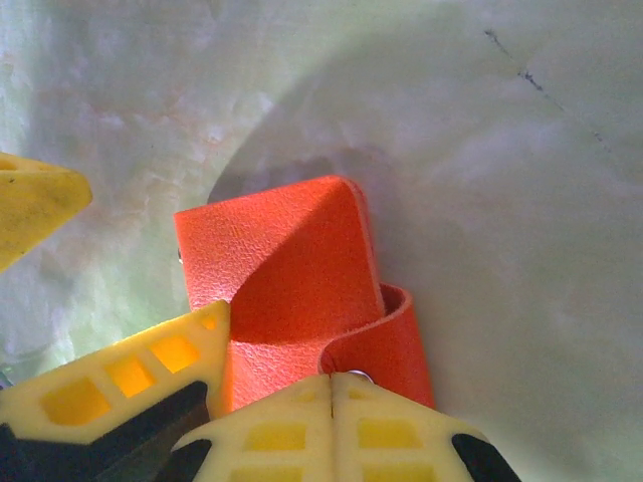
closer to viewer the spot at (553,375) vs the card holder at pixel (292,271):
spot at (553,375)
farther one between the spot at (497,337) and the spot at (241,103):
spot at (241,103)
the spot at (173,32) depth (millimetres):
136
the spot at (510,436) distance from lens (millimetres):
94
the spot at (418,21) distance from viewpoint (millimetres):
92
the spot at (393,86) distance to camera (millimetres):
97
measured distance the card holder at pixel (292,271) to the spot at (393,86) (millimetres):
54
